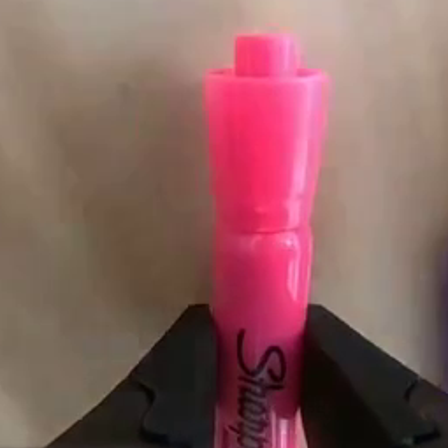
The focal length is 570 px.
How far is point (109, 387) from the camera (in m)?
0.118
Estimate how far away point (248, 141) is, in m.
0.084
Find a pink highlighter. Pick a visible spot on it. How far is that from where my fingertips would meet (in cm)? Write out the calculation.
Where the fingertips would meet: at (257, 329), depth ~ 10.9 cm
Pink highlighter: at (267, 97), depth ~ 8.2 cm
Forward = object depth - fingertip depth = 8.2 - 10.9 = -2.7 cm
Right of the fingertips ~ -0.1 cm
Down from the fingertips ~ -3.8 cm
Total distance = sqrt(forward**2 + right**2 + down**2) = sqrt((-2.7)**2 + (-0.1)**2 + (-3.8)**2) = 4.7 cm
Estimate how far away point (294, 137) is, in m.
0.084
